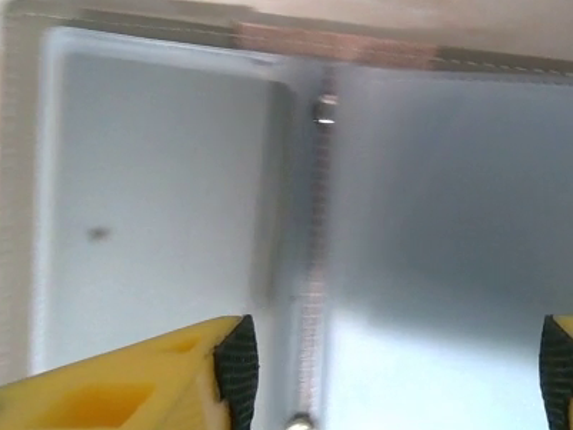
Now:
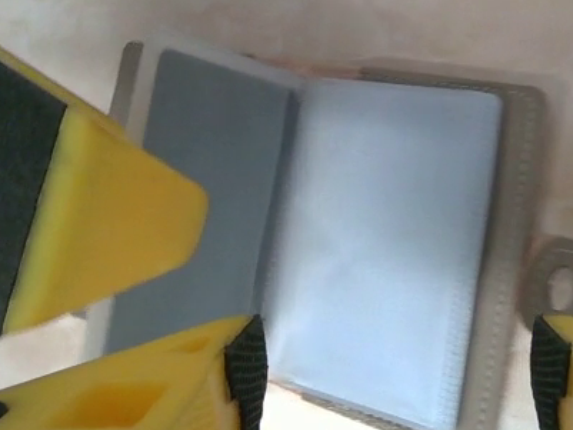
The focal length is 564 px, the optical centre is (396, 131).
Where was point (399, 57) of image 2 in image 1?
[358, 3]
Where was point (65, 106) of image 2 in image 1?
moved
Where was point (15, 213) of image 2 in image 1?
moved
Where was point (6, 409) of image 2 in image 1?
on the gripper
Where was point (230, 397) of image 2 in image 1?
on the gripper
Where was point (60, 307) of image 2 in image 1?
moved
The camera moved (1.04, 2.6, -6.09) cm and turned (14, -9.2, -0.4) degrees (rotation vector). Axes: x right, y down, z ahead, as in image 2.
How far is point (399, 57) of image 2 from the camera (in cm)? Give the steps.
Same point in image 1: (358, 3)
Lens distortion: small
Without the rotation = (358, 3) rotated by (-14, 9.2, 0.4) degrees = (449, 143)
Parallax in y = 143 - 57 = 86 px
Pixels from centre = 143 - 131 = 12 px
Depth = (focal length * move down - pixels from centre * move ahead) / parallax = (564 * 2.6 - 12 * (-6.09)) / 86 = (1466.4 - (-73.08)) / 86 = 1539.48 / 86 = 17.9 cm
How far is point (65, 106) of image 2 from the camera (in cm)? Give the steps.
Same point in image 1: it moved, so can't triangulate
Depth: about 8.6 cm
